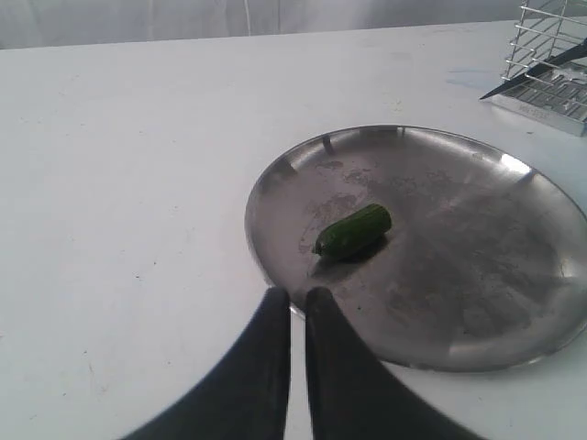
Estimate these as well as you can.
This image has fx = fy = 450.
Input: Is pixel (x=116, y=360) or pixel (x=308, y=251) the nearer one?
Output: Pixel (x=116, y=360), it seems.
Input: Of pixel (x=502, y=287) and pixel (x=259, y=75), which one is farther from the camera?
Output: Pixel (x=259, y=75), it's more distant.
Input: What's the distance to pixel (x=562, y=378) from the camera position?
Output: 255mm from the camera.
Input: i need the depth for pixel (x=402, y=40)
Output: Estimated at 661mm.
Input: From this vantage point, how far off is pixel (x=140, y=248)?
Output: Somewhere near 328mm.
